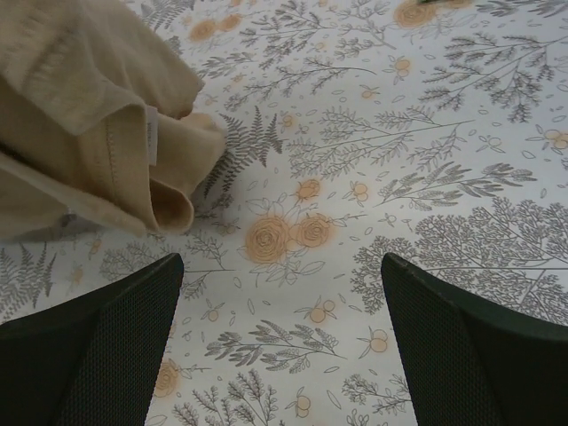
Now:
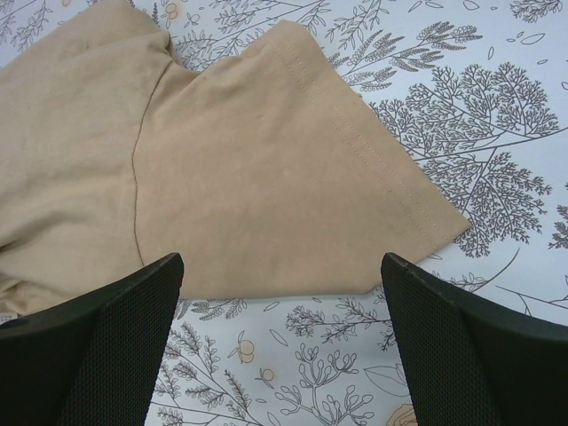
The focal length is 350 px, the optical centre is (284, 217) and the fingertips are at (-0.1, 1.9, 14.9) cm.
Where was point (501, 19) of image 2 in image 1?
[554, 170]
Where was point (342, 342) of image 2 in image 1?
[391, 415]
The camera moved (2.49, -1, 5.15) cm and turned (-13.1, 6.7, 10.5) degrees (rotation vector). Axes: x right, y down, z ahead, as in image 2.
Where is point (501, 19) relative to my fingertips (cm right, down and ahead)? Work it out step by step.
Match in image 1: (554, 170)
Lens distortion: small
Without the rotation = (554, 170) rotated by (13.1, -6.7, -10.5) degrees = (491, 46)
Disparity in y = 46 - 19 = 27 px
Pixels from centre = 46 - 217 = -171 px
Depth = (focal length * move down - pixels from centre * move ahead) / disparity = (350 * (-1) - (-171) * 5.15) / 27 = (-350 - (-880.65)) / 27 = 530.65 / 27 = 19.7 cm
Right of the camera: about 12.4 cm
Down from the camera: about -11.3 cm
From the fingertips = (right, down, depth) - fingertips = (12.4, -11.3, 19.7) - (-0.1, 1.9, 14.9) = (12.5, -13.2, 4.8) cm
Would closing now pinch that exact spot? no
